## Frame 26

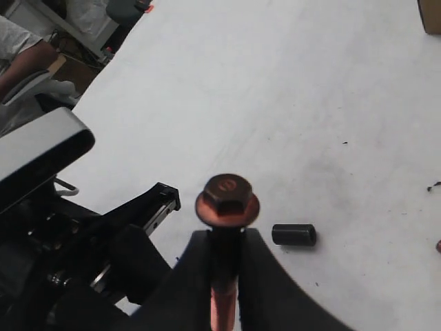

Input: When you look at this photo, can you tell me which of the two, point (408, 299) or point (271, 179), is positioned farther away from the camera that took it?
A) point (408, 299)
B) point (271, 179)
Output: B
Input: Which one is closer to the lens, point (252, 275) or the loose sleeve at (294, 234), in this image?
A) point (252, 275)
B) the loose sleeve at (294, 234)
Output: A
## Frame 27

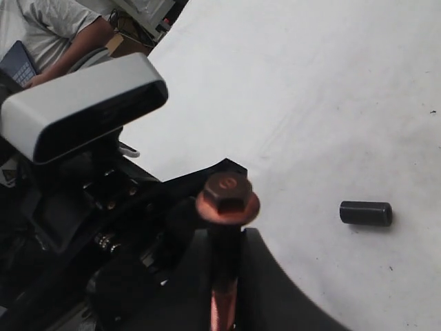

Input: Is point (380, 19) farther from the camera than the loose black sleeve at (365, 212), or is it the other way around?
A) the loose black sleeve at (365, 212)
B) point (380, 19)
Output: B
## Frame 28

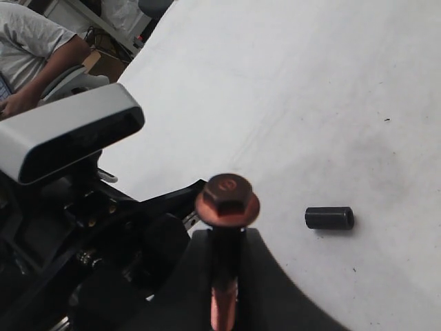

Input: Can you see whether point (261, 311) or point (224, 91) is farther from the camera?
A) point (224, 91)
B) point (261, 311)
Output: A
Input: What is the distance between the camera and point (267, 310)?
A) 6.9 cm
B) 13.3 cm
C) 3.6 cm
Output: A
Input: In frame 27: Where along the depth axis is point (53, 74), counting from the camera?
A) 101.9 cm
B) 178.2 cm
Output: A
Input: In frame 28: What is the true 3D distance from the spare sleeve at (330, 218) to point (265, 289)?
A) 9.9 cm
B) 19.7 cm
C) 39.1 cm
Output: B
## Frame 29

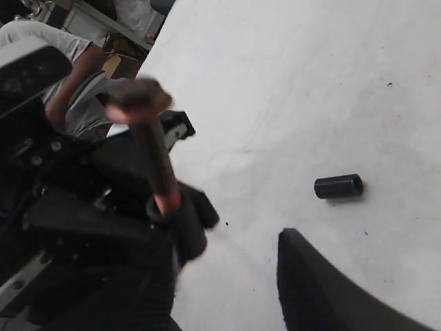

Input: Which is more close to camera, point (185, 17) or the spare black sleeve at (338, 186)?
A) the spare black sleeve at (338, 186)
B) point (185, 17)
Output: A
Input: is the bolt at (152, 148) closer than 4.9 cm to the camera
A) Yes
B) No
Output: B
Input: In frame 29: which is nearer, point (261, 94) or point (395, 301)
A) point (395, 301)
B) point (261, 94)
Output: A
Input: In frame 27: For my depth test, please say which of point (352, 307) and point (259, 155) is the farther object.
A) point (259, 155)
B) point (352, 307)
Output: A
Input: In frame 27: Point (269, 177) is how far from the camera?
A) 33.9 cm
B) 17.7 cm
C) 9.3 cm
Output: A
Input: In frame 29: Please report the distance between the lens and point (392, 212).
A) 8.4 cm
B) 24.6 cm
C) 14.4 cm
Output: B
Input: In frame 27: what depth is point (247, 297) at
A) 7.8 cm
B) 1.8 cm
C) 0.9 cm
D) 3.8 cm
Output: A
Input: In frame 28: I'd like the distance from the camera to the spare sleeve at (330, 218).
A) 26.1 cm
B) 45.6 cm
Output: A
